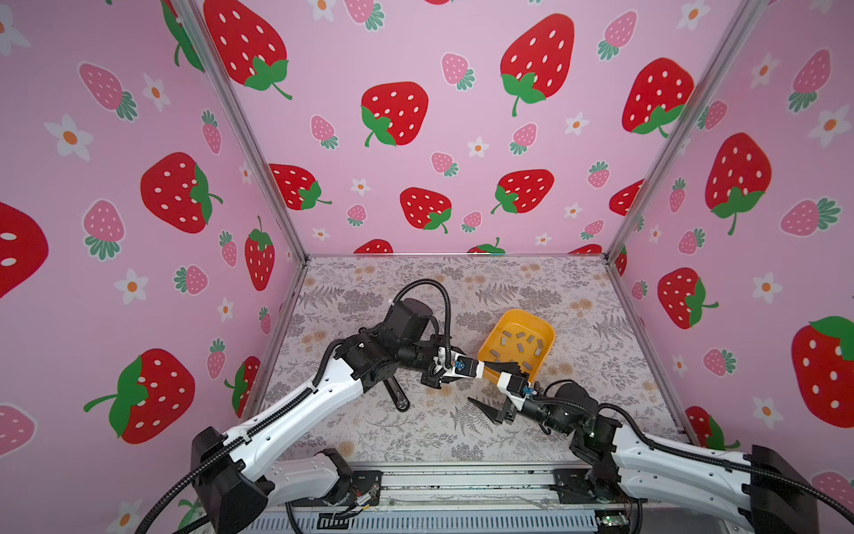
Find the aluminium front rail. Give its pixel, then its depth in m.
(522, 496), 0.747 m
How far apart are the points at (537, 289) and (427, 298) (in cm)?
39.0
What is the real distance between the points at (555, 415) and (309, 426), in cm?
42.6
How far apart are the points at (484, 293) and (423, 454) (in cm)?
54.5
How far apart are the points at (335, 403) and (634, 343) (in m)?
0.919
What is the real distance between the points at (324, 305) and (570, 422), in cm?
82.7
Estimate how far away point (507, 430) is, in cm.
84.3
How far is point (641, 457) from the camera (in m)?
0.540
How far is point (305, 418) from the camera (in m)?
0.447
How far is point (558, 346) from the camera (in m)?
0.997
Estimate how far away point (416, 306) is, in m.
0.568
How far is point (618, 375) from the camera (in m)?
0.936
